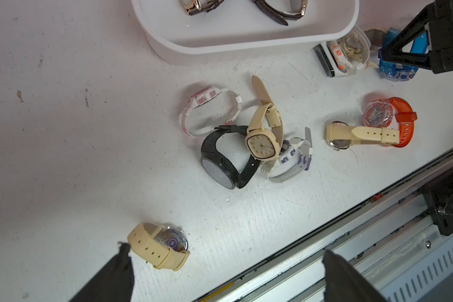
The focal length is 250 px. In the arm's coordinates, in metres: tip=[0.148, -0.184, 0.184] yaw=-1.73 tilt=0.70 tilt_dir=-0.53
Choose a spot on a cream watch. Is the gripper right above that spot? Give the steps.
Cream watch: pixel (160, 250)
Going straight down, the gripper lands at: (175, 209)
Offset right in the picture ≈ -0.018 m
Offset up in the picture ≈ -0.020 m
Picture right, in the arm's axes = (cos(yaw), sin(yaw)) = (cos(-1.73), sin(-1.73)) = (-0.159, -0.987)
Picture up, in the arm's axes = (-sin(yaw), cos(yaw)) = (0.987, -0.159)
Move = offset right × picture right + offset up × picture up = -0.018 × (-0.159, -0.987) + (-0.020) × (0.987, -0.159) = (-0.017, 0.021) m
Target = tip + move = (0.148, -0.184) + (-0.017, 0.021) = (0.131, -0.163) m
Length of the move = √((-0.017)² + 0.021²) = 0.027 m
Lined up (within 0.02 m)? 0.027 ≥ 0.02, so no
